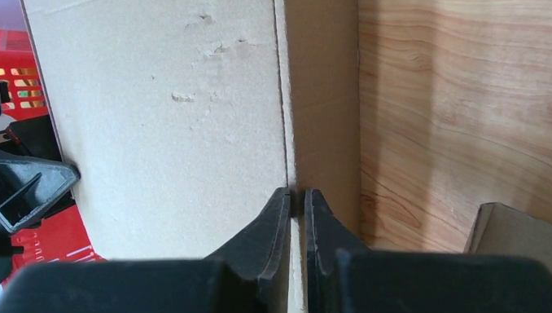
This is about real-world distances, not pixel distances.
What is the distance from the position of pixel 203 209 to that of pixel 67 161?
0.189 m

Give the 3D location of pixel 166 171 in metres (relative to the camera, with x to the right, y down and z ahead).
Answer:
(-0.068, 0.009, 0.223)

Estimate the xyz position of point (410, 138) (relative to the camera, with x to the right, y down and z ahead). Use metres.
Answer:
(0.062, -0.008, 0.156)

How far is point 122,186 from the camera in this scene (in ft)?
0.883

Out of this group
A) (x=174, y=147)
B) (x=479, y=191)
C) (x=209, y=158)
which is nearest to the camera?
(x=479, y=191)

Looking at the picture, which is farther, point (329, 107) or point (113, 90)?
point (113, 90)

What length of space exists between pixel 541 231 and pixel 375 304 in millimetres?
121

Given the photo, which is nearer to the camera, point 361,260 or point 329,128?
point 361,260

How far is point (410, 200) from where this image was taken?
0.164 metres

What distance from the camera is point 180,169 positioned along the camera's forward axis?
21.2 cm

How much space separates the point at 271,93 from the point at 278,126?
0.046 feet

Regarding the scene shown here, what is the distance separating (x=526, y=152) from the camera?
116mm

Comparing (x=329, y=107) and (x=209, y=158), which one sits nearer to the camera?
(x=329, y=107)

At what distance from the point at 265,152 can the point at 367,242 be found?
0.282 ft

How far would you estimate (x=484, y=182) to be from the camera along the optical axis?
0.431 feet

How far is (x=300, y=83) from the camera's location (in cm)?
14.2

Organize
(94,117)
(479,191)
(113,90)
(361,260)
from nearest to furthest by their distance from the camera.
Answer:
(361,260), (479,191), (113,90), (94,117)

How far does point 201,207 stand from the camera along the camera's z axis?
208 mm

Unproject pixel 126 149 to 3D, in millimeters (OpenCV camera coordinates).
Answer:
(-103, -5, 248)

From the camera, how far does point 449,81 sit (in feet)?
0.441

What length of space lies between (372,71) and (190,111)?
0.318 feet

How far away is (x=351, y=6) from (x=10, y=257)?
0.465 m

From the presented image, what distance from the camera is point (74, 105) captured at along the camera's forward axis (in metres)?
0.283
